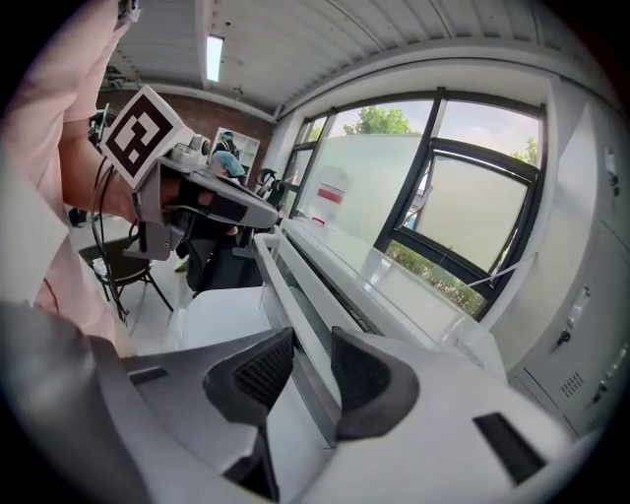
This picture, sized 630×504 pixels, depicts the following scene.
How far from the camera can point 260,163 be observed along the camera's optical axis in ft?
10.41

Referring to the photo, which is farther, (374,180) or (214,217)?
(374,180)

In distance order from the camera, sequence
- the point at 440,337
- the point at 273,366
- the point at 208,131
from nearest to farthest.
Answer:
the point at 273,366 → the point at 440,337 → the point at 208,131

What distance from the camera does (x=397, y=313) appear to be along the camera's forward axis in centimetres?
11.6

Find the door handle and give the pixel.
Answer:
[278, 288]

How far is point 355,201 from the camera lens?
147.3 centimetres

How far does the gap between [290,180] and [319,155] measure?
850 millimetres

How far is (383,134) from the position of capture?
3.968 feet

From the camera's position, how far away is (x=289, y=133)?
7.828ft

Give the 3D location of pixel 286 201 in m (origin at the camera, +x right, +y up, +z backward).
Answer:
(-0.534, 1.049, -2.790)

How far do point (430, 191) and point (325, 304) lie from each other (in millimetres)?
1384

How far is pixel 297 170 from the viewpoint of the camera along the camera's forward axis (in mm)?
2526

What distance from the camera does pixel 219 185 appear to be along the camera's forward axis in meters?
0.12

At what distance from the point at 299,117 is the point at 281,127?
0.53 meters

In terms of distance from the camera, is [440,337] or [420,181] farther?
[420,181]

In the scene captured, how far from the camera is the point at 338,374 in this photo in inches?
3.15

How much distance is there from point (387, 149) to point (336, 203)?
84.7 centimetres

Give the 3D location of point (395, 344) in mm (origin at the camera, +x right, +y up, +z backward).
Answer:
(42, -46, -65)
